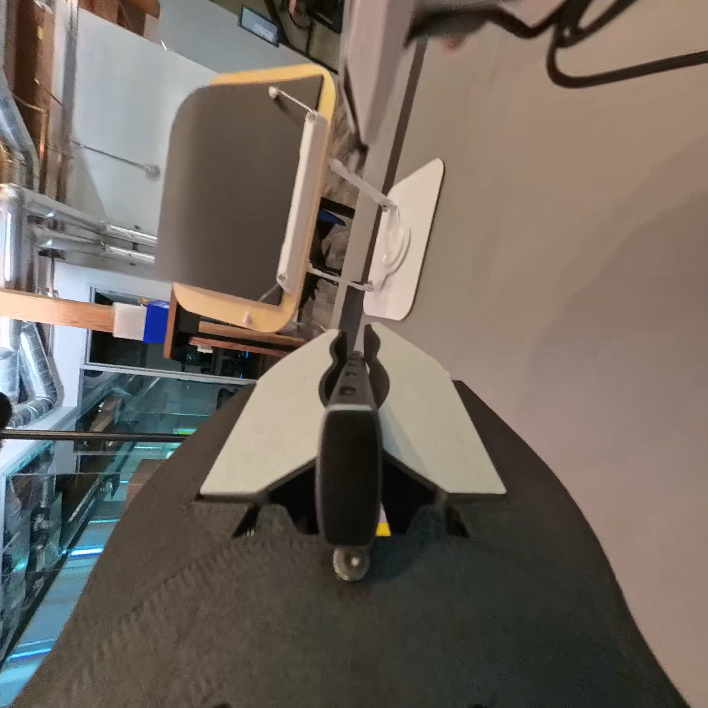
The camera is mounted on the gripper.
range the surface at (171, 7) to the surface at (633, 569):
7.45 meters
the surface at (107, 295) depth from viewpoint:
3.62 meters
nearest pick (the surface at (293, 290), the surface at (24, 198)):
the surface at (293, 290)
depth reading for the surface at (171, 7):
4.48 meters
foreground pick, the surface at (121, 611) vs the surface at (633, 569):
the surface at (121, 611)
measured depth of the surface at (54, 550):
4.23 meters
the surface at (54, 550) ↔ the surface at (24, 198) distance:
4.78 meters
